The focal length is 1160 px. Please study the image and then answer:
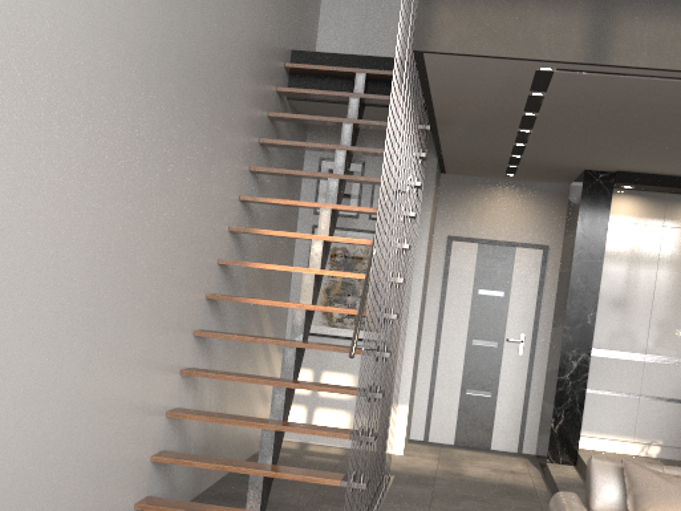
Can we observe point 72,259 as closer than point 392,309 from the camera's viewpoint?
Yes

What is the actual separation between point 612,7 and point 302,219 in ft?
16.8

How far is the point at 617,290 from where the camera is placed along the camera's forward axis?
10371 millimetres

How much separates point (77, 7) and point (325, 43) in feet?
20.4

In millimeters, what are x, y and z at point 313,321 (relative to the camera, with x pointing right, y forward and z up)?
(-241, 10503, -604)

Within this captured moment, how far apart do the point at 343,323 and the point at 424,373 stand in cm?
150

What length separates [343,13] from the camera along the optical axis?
34.8 ft

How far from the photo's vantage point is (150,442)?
20.2 feet

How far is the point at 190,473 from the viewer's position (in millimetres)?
7193

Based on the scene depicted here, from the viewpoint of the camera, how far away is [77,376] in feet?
16.0

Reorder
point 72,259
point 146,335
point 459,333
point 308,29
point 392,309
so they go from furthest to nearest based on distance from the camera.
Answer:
point 459,333
point 308,29
point 392,309
point 146,335
point 72,259

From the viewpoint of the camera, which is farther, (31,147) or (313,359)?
(313,359)

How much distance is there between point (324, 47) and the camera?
10601 mm

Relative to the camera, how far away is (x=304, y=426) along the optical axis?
6434 mm

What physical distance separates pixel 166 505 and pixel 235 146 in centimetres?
259

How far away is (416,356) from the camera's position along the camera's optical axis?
10.8 m

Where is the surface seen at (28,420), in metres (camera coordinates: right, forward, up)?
(-1.19, 4.34, -0.62)

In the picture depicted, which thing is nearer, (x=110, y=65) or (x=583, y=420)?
(x=110, y=65)

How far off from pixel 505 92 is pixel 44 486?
11.7 ft

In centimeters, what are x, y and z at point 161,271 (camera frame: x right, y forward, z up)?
(-94, 607, -9)

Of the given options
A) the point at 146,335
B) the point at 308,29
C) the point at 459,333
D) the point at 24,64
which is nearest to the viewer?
the point at 24,64

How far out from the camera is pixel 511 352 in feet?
37.7

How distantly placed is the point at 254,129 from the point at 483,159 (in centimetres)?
269
